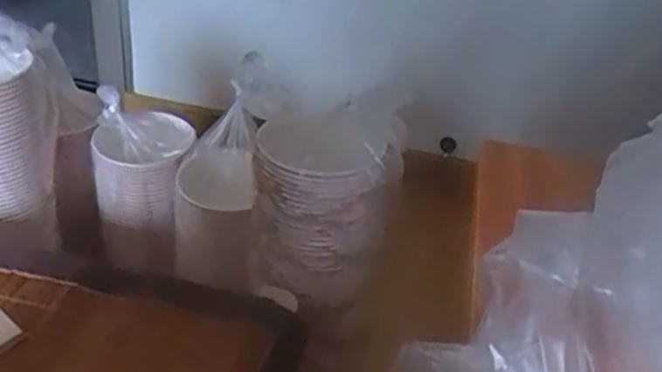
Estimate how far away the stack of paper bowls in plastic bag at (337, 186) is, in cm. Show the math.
Edges: (332, 107), (331, 307)
Physical size ~ 26.0 cm
Size in the image = sqrt((332 - 331)**2 + (307 - 107)**2) = 200 px
Focal length ~ 670 px
Depth = focal length * physical size / size in the image = 670 * 26.0 / 200 = 87.1 cm
